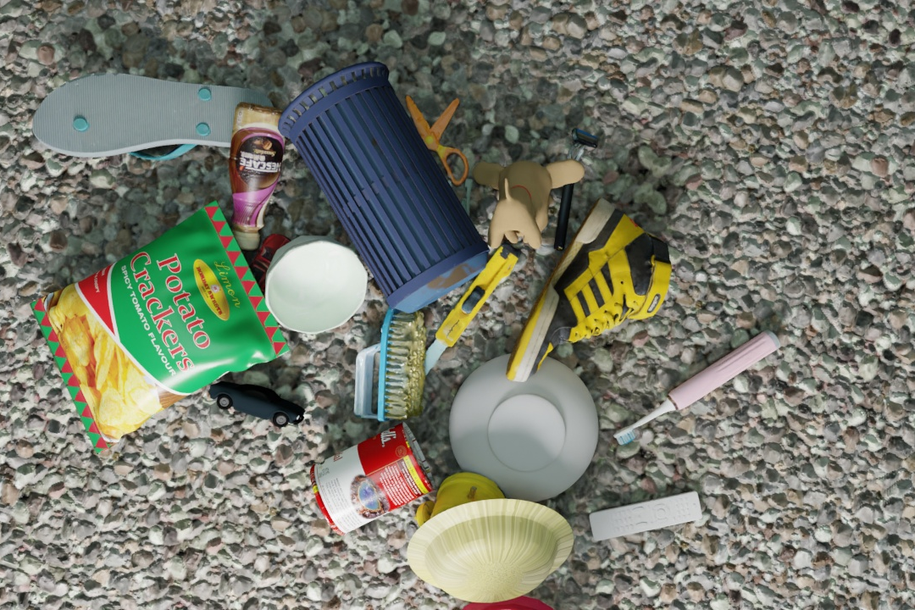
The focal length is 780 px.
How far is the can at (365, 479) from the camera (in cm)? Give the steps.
Opposite edges: (318, 506), (423, 454)
True size across the view ≈ 13.3 cm
Apparent size = √((423 − 318)² + (506 − 454)²) = 117 px
Distance from the camera = focal length × true size / apparent size = 780 × 13.3 / 117 = 88.7 cm
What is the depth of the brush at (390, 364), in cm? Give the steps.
Opposite edges: (393, 309), (388, 420)
True size across the view ≈ 13.0 cm
Apparent size = √((393 − 388)² + (420 − 309)²) = 111 px
Distance from the camera = focal length × true size / apparent size = 780 × 13.0 / 111 = 91.4 cm
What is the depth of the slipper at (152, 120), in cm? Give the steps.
Opposite edges: (34, 116), (272, 104)
True size across the view ≈ 28.4 cm
Apparent size = √((272 − 34)² + (116 − 104)²) = 238 px
Distance from the camera = focal length × true size / apparent size = 780 × 28.4 / 238 = 93.1 cm
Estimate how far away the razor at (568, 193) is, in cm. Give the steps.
Opposite edges: (586, 131), (563, 249)
True size across the view ≈ 14.4 cm
Apparent size = √((586 − 563)² + (249 − 131)²) = 120 px
Distance from the camera = focal length × true size / apparent size = 780 × 14.4 / 120 = 93.6 cm
